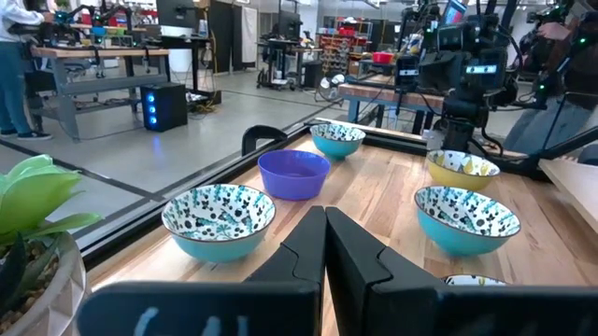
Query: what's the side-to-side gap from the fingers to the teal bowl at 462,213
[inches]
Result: right: 8.3
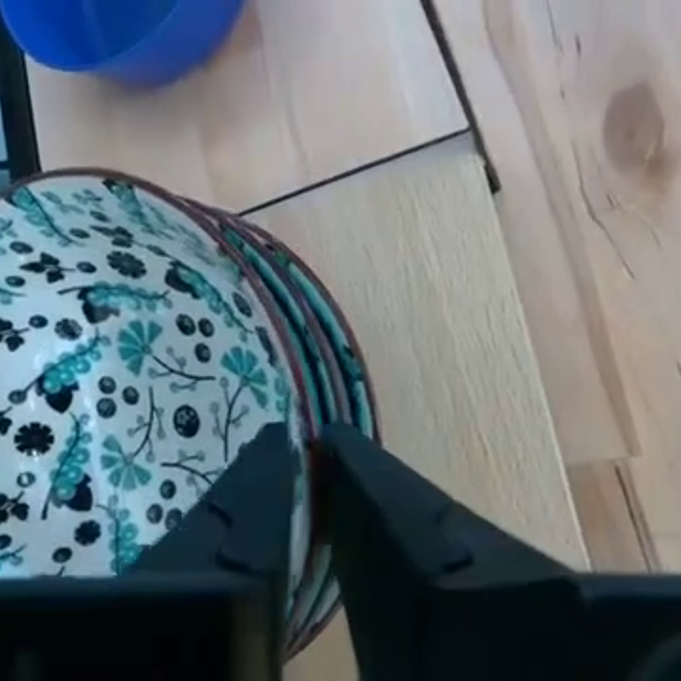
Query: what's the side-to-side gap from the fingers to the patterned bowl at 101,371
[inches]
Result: left: 2.0
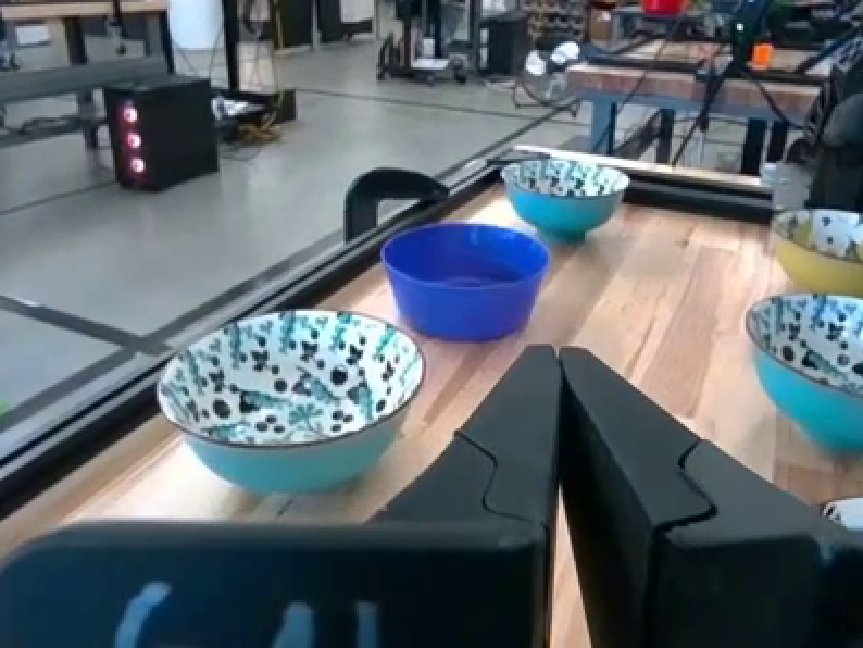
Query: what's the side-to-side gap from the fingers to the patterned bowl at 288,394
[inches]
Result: left: 4.9
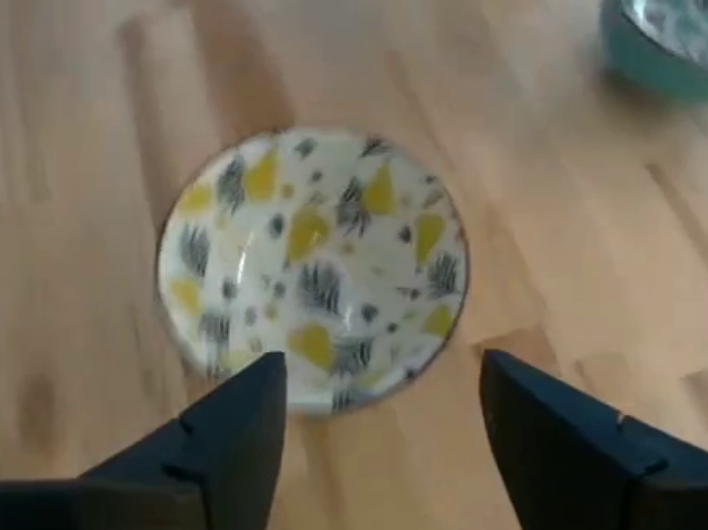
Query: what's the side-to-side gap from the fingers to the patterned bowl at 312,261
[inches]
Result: left: 0.9
